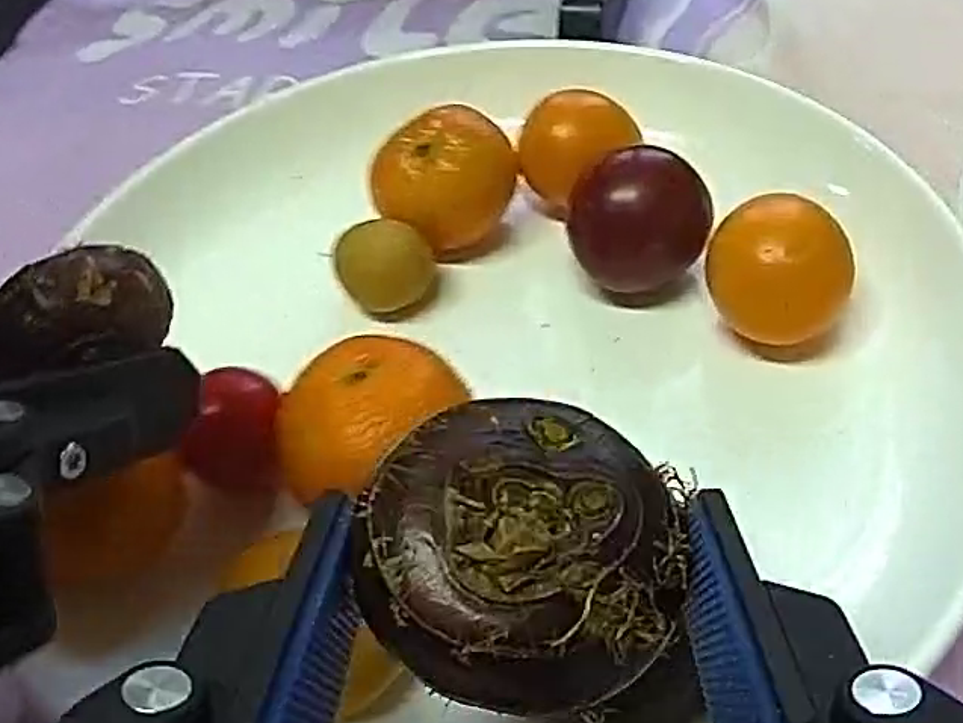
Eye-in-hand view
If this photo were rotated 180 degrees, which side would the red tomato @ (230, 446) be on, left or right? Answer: Right.
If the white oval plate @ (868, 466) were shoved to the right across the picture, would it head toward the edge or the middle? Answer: The edge.
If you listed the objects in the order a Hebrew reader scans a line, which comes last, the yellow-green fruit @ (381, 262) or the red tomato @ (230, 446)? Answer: The red tomato.
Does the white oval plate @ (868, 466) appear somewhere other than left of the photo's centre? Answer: Yes.
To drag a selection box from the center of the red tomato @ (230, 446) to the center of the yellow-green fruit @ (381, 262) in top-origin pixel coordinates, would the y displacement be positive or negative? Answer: Negative.
